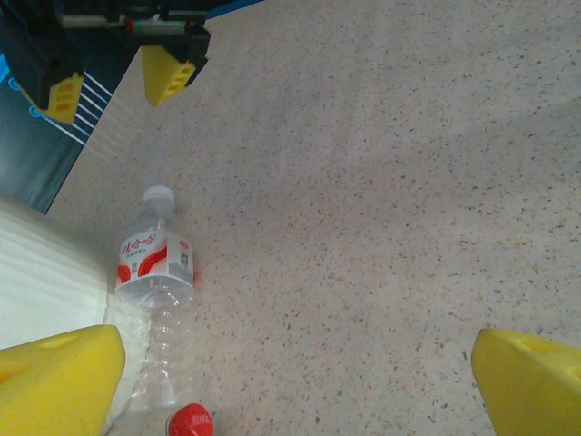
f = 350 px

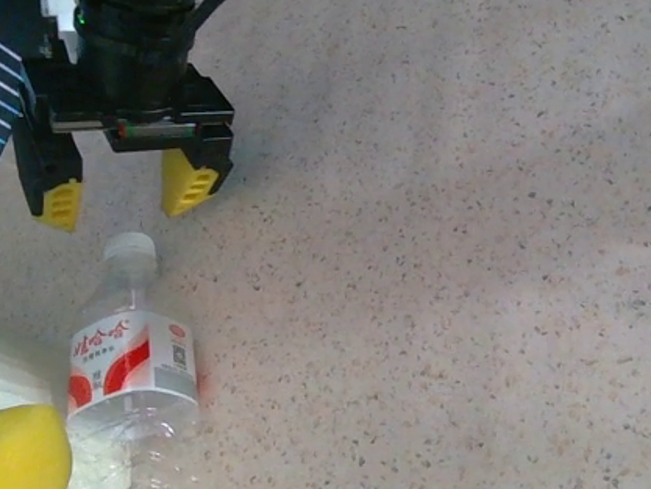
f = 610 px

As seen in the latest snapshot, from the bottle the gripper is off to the right.
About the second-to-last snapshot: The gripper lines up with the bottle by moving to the left.
